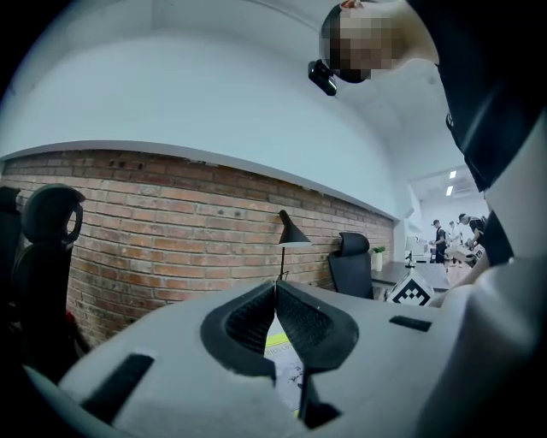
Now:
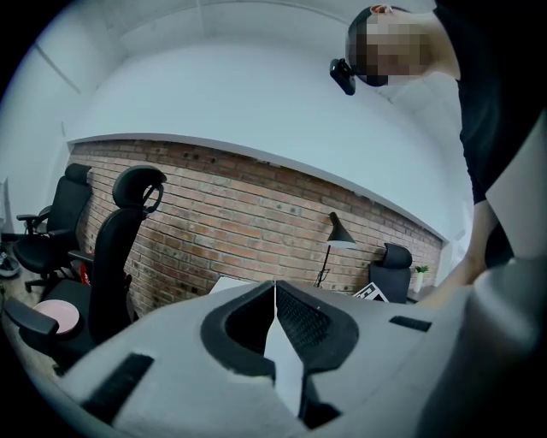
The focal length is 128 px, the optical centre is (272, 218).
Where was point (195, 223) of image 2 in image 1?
[126, 246]
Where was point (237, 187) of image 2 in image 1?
[168, 195]
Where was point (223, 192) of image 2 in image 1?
[153, 204]
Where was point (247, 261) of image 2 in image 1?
[194, 281]
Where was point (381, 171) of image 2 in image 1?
[328, 163]
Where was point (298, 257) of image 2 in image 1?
[252, 264]
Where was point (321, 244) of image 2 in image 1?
[275, 246]
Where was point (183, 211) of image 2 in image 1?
[112, 233]
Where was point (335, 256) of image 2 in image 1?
[292, 255]
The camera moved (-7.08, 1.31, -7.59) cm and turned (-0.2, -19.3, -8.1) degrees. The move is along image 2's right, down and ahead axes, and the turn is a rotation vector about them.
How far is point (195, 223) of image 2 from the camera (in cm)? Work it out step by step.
Same point in image 1: (126, 246)
Lens distortion: too large to triangulate
Depth by eye ≈ 66.4 cm
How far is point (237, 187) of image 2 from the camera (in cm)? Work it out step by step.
Same point in image 1: (168, 195)
Lens distortion: too large to triangulate
Depth by eye ≈ 71.6 cm
